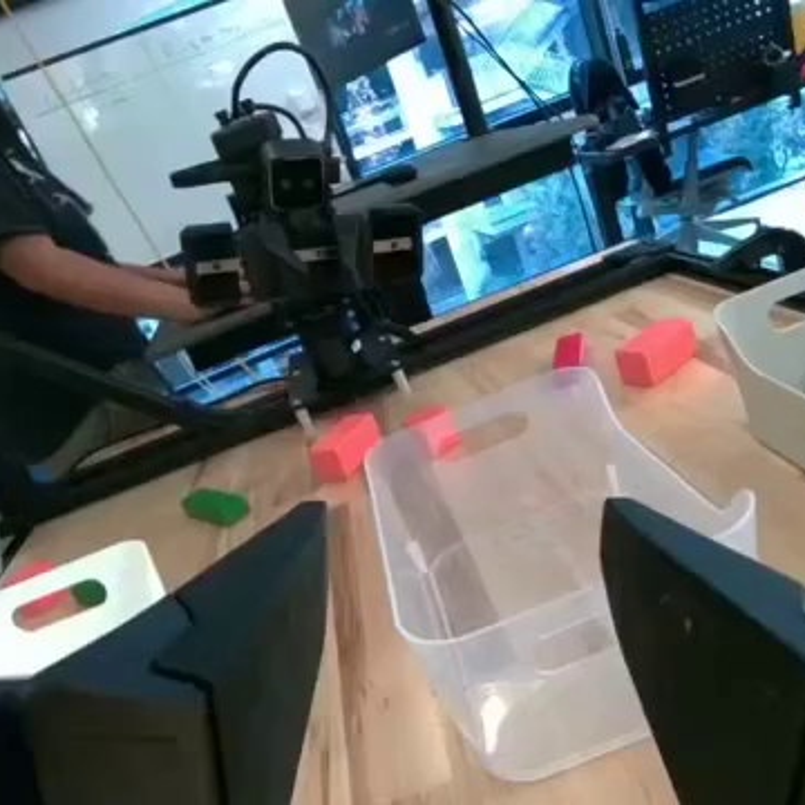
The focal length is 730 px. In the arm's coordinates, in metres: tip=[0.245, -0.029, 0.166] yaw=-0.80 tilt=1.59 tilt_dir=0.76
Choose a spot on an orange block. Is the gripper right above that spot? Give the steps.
Orange block: at (432, 423)
Spot straight below the gripper: below the picture
Gap right in the picture ≈ -0.028 m
Gap up in the picture ≈ 0.309 m
Picture right, in the arm's axes = (cos(yaw), sin(yaw)) = (cos(-0.80), sin(-0.80)) = (0.697, -0.717)
Picture up, in the arm's axes = (-sin(yaw), cos(yaw)) = (0.717, 0.697)
Move = gap right * picture right + gap up * picture up = -0.028 * (0.697, -0.717) + 0.309 * (0.717, 0.697) = (0.202, 0.235) m
Target = tip + move = (0.245, -0.029) + (0.202, 0.235) = (0.447, 0.206) m
Distance to move = sqrt(0.202^2 + 0.235^2) = 0.310 m
Lined up (within 0.02 m)? 0.310 >= 0.02, so no
